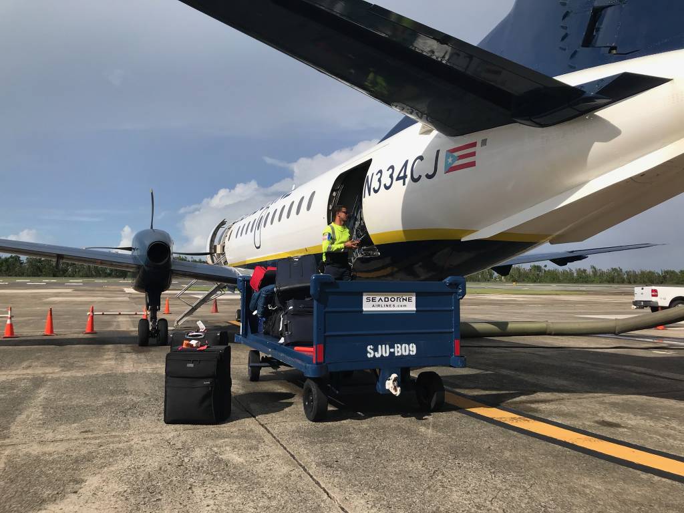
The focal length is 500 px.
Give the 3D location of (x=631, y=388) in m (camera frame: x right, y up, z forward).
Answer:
(4.04, -1.84, 6.95)

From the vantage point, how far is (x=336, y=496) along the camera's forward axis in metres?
3.19

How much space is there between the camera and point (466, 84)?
4898mm

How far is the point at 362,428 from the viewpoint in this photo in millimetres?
4758

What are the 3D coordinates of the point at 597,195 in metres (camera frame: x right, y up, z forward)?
(2.50, 0.60, 4.89)

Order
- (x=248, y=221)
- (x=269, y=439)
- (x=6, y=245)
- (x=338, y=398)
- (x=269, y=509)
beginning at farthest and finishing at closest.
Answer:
(x=248, y=221)
(x=6, y=245)
(x=338, y=398)
(x=269, y=439)
(x=269, y=509)

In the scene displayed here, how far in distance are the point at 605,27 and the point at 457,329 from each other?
341 cm

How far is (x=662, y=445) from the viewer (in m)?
4.38

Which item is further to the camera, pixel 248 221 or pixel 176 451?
pixel 248 221

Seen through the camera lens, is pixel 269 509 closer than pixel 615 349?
Yes

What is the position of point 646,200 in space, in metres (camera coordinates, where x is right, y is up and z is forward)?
(3.25, 0.60, 5.32)

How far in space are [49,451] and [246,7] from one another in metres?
4.00

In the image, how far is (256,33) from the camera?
445cm

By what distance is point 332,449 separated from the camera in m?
4.14

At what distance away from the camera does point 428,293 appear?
528cm

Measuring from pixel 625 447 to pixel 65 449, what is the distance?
15.4ft

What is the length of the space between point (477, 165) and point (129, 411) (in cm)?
466

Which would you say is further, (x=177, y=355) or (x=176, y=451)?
(x=177, y=355)

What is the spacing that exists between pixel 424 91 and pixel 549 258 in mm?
12529

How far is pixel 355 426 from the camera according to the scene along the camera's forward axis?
15.8 feet

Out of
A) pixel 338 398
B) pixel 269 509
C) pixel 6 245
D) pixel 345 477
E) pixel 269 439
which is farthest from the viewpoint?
pixel 6 245

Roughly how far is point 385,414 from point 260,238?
26.6ft

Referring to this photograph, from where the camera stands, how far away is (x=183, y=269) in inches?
482
